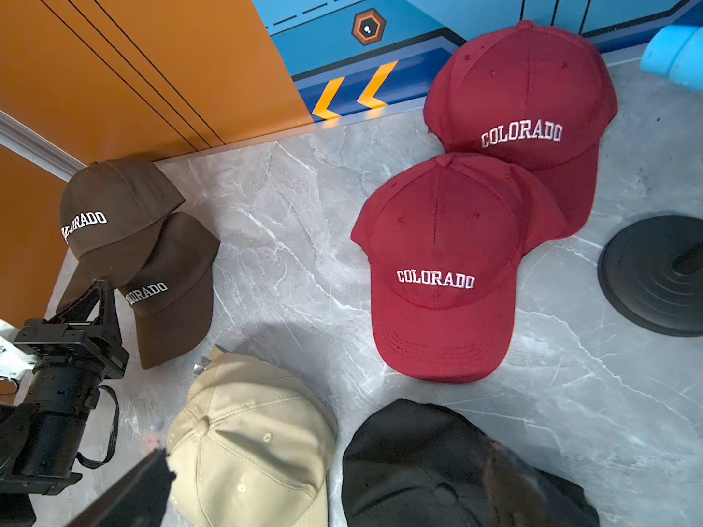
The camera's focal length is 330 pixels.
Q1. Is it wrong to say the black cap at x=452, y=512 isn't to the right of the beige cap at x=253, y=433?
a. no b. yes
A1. b

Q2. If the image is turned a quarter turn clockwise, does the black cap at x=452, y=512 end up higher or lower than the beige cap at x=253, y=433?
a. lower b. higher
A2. a

